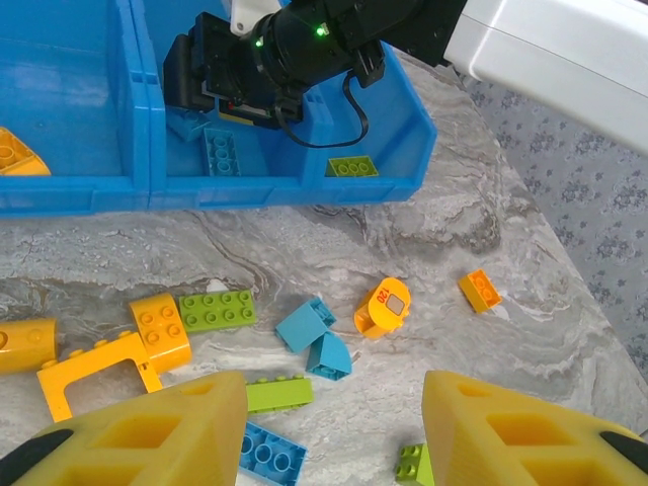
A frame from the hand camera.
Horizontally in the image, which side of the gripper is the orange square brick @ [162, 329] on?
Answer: Left.
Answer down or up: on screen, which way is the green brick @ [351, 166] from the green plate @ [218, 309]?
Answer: Up.
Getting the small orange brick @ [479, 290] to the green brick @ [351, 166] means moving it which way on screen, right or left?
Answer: Left.
